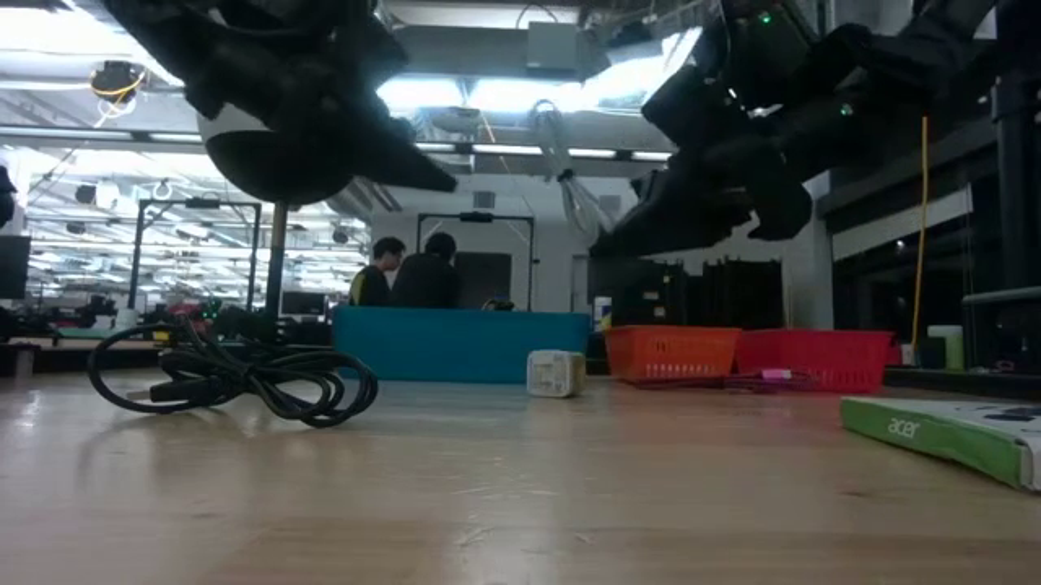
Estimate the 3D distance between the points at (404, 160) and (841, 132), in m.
0.31
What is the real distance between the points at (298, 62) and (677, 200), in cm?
25.9
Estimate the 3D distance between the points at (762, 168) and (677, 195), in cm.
7.3
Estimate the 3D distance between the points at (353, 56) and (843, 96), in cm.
34.8
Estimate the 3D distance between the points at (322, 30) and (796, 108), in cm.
36.7
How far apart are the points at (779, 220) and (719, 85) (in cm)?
10.0
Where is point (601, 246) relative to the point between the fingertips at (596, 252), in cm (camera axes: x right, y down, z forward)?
0.3, -0.4, -0.5
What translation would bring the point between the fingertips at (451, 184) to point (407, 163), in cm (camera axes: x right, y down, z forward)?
-3.0, -1.2, -2.1
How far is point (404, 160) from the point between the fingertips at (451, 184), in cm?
4.1
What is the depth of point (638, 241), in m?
0.37
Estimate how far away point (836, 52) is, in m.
0.37
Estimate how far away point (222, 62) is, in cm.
39.8
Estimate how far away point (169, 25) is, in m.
0.39
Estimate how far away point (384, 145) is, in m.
0.40
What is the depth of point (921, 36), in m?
0.35
